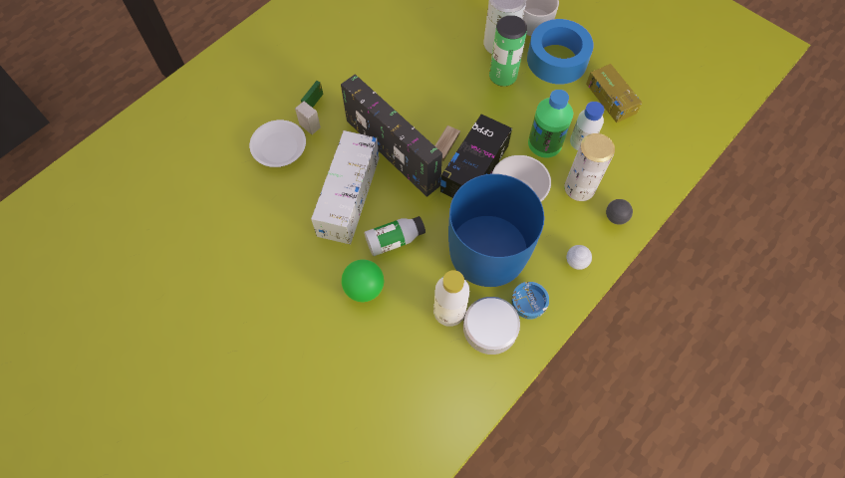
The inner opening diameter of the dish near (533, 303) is 4.9 centimeters.
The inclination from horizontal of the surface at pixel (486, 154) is 0 degrees.
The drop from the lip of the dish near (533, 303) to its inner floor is 1.6 centimeters.
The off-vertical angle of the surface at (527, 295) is 90 degrees.
